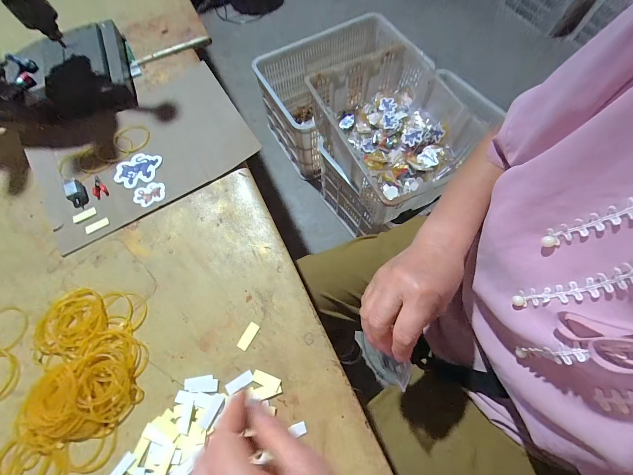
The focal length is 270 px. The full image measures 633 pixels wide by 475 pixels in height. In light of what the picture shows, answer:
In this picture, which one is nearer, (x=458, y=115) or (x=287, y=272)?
(x=287, y=272)

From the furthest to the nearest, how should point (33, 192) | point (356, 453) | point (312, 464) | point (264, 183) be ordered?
point (264, 183) > point (33, 192) > point (356, 453) > point (312, 464)

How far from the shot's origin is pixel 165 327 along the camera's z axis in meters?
0.294

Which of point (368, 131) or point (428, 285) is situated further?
point (368, 131)

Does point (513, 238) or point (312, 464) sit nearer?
point (312, 464)

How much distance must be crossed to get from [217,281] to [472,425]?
0.370 meters

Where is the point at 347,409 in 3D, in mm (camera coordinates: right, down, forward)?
(30, 165, 262)

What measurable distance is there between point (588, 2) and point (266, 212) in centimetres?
261.7

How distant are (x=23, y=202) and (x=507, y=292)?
593 mm

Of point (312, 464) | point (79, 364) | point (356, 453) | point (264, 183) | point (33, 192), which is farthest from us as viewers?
point (264, 183)

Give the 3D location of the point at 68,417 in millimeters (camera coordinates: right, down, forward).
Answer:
(-232, 168, 255)

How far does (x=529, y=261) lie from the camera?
25.6cm

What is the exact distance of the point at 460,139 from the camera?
824 mm

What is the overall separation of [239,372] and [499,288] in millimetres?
283

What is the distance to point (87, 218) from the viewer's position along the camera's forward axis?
345mm

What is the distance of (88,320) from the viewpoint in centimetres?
29.6

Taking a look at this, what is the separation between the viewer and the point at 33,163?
0.364 m

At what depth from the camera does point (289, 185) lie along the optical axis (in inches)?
48.01

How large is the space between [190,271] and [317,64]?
1.268m

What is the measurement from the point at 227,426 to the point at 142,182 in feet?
1.057

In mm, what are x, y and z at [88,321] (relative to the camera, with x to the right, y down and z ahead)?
(-248, 91, 296)

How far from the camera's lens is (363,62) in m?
0.865

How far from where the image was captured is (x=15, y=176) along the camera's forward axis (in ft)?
1.201
